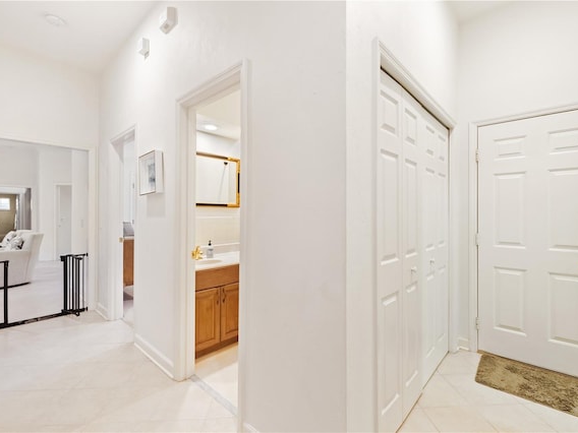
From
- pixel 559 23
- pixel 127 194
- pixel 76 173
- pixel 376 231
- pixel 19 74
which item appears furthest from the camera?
pixel 127 194

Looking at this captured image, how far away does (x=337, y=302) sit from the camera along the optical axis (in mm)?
1215

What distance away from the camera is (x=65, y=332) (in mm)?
3155

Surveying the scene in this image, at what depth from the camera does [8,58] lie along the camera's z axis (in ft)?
10.8

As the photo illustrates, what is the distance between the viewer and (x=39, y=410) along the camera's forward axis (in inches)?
74.3

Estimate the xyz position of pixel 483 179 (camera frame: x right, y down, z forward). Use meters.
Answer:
(1.74, -0.33, 2.58)

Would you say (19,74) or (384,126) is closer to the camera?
(384,126)

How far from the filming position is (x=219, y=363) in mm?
2479

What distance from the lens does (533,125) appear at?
92.2 inches

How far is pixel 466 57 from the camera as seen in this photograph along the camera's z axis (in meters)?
2.65

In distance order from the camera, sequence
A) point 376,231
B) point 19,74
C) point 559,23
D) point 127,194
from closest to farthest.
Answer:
1. point 376,231
2. point 559,23
3. point 19,74
4. point 127,194

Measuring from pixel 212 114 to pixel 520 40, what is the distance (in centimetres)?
275

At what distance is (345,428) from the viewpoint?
46.4 inches

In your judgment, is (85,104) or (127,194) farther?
(127,194)

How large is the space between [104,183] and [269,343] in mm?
3237

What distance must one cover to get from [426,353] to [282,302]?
133 centimetres

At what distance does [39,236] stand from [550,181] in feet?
23.3

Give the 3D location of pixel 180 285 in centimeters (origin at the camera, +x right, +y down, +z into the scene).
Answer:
(-79, 50, 218)

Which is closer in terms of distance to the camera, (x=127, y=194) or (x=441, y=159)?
(x=441, y=159)

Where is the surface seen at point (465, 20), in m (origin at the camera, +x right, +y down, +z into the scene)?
(1.61, -1.79, 2.64)

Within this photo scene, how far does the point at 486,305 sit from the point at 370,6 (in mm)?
2554

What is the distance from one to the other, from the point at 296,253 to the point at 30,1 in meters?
3.32

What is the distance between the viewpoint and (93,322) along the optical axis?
11.4 ft
